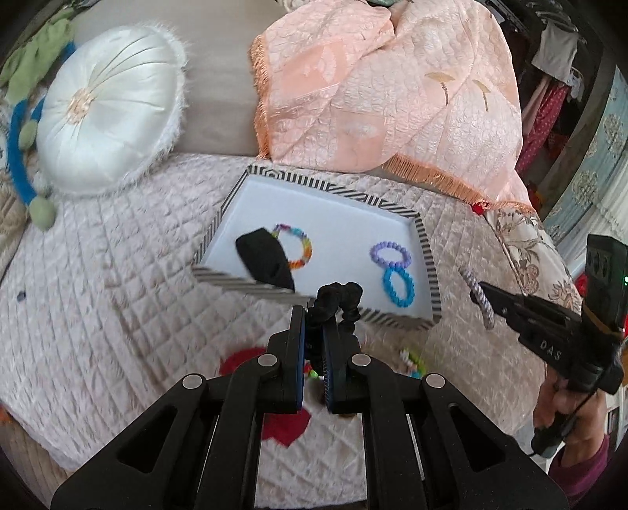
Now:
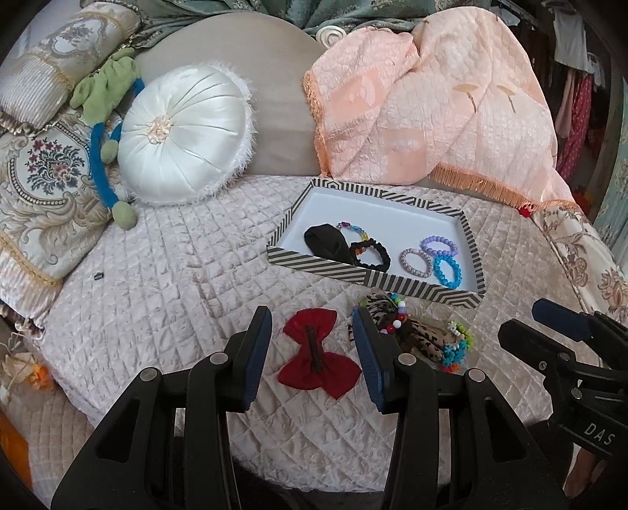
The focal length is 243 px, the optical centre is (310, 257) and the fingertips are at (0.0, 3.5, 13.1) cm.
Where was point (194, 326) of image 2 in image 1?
[123, 367]
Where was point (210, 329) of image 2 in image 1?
[139, 372]
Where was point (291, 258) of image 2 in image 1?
[221, 279]
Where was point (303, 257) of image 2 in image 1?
[235, 279]
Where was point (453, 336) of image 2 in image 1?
[405, 366]
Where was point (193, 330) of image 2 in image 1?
[123, 371]
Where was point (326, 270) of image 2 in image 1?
[263, 293]
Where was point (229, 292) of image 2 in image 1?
[154, 321]
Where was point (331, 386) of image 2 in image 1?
[280, 433]
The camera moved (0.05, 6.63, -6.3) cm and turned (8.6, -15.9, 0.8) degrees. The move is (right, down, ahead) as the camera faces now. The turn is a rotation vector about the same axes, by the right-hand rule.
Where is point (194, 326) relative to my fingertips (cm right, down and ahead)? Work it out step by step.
Match in image 1: (123, 367)
Lens distortion: too large to triangulate
Depth ≈ 28.1 cm
Right of the camera ≈ -15.1 cm
Down from the camera ≈ 9.1 cm
Offset = (right, down, depth) - fingertips = (-15.1, 9.1, 28.1) - (0.0, 3.5, 13.1) = (-15.1, 5.6, 15.0) cm
Would the fingertips close on that exact spot? no
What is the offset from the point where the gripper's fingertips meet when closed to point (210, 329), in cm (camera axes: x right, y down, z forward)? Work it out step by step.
Match in image 1: (139, 372)
Lens distortion: too large to triangulate
Depth ≈ 27.9 cm
Right of the camera ≈ -12.7 cm
Down from the camera ≈ 9.1 cm
Offset = (right, down, depth) - fingertips = (-12.7, 9.1, 27.9) - (0.0, 3.5, 13.1) = (-12.7, 5.6, 14.8) cm
Would the fingertips close on that exact spot? no
